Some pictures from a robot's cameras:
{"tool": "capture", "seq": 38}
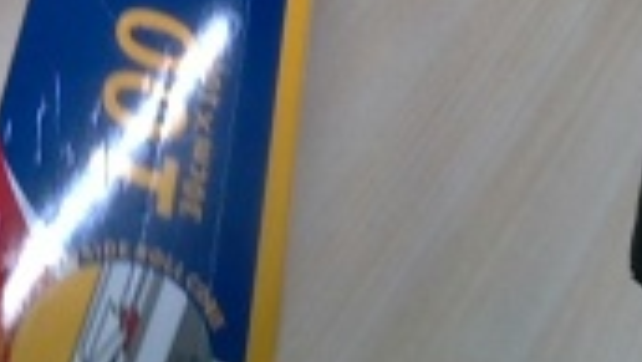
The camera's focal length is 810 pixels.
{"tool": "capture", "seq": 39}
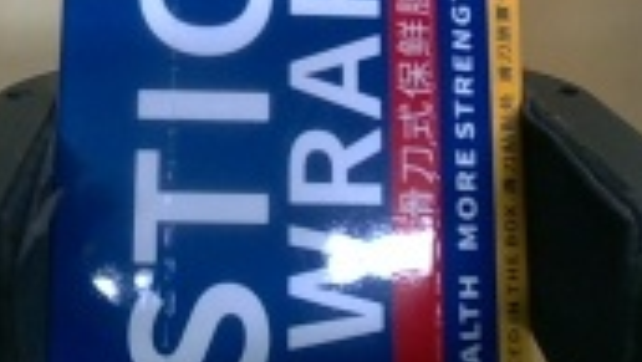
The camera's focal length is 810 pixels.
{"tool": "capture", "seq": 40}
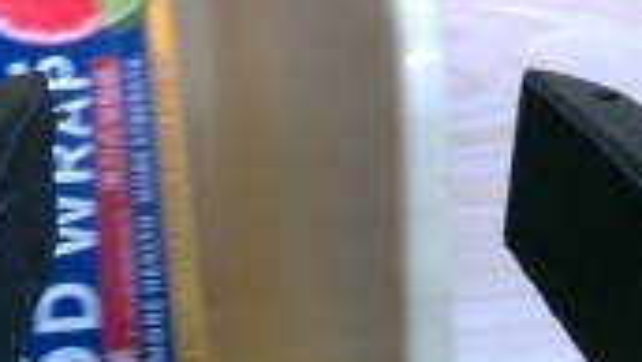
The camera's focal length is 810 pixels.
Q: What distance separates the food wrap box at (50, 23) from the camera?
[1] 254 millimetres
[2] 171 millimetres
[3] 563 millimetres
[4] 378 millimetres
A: [2]
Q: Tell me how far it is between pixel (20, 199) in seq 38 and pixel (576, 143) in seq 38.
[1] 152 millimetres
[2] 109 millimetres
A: [1]
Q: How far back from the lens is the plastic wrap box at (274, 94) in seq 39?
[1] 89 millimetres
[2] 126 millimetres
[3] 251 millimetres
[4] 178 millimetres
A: [1]
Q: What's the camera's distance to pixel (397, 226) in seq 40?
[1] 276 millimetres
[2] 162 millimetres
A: [2]
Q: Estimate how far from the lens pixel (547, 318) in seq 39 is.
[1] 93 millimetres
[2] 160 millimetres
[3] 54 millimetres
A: [1]
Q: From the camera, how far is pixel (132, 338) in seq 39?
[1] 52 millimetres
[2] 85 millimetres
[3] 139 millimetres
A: [2]
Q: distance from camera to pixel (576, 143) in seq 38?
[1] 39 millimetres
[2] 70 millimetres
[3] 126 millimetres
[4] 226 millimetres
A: [4]
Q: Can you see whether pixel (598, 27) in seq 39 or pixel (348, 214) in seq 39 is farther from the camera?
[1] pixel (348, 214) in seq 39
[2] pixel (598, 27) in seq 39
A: [2]
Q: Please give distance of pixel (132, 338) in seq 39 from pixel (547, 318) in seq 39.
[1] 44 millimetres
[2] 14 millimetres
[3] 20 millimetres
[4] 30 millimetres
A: [1]
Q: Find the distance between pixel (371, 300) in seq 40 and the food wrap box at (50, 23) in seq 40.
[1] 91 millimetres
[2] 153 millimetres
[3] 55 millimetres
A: [1]
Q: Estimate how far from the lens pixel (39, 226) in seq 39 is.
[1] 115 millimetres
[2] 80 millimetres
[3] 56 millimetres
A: [2]
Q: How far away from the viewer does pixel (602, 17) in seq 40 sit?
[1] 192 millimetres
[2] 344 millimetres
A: [2]
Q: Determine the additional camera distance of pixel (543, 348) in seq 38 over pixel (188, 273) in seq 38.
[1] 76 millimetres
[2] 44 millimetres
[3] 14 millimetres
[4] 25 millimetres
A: [1]
